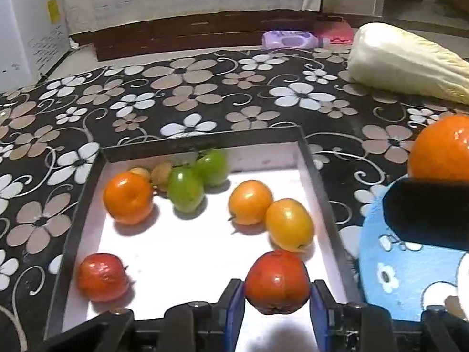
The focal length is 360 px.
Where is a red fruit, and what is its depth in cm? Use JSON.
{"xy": [277, 285], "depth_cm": 14.4}
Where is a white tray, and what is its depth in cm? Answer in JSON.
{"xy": [179, 260], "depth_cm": 24.5}
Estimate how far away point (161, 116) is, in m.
0.383
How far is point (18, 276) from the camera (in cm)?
22.8
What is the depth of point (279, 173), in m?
0.309
